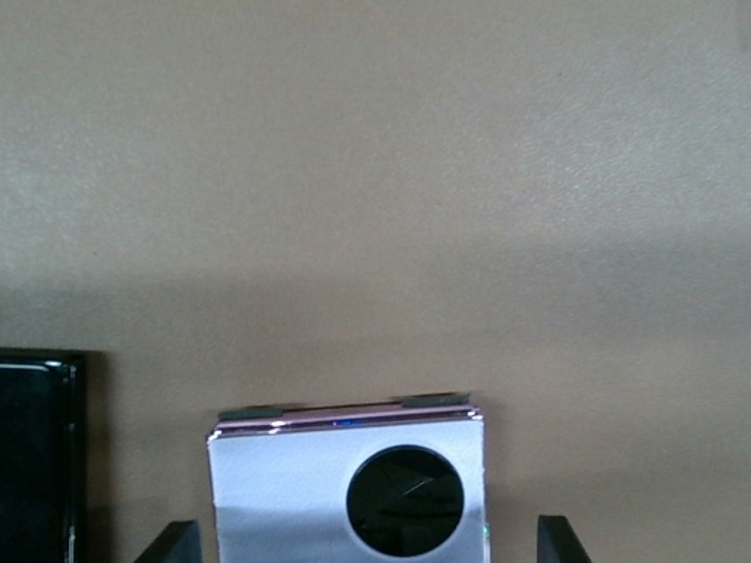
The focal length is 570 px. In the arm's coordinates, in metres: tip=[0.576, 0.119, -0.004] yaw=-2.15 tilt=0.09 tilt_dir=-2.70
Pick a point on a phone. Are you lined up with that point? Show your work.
Phone: at (349, 506)
Going straight down, the gripper lands at: (372, 529)
Offset right in the picture ≈ -0.006 m
Offset up in the picture ≈ 0.011 m
Picture right, in the arm's axes = (cos(yaw), sin(yaw)) = (cos(-2.15), sin(-2.15)) = (-0.547, -0.837)
Picture up, in the arm's axes = (-sin(yaw), cos(yaw)) = (0.837, -0.547)
Move = offset right × picture right + offset up × picture up = -0.006 × (-0.547, -0.837) + 0.011 × (0.837, -0.547) = (0.012, -0.001) m
Goal = tip + move = (0.576, 0.119) + (0.012, -0.001) = (0.588, 0.118) m
Distance to move = √(0.012² + (-0.001)²) = 0.012 m
Lined up (within 0.02 m)? 0.012 < 0.02, so yes
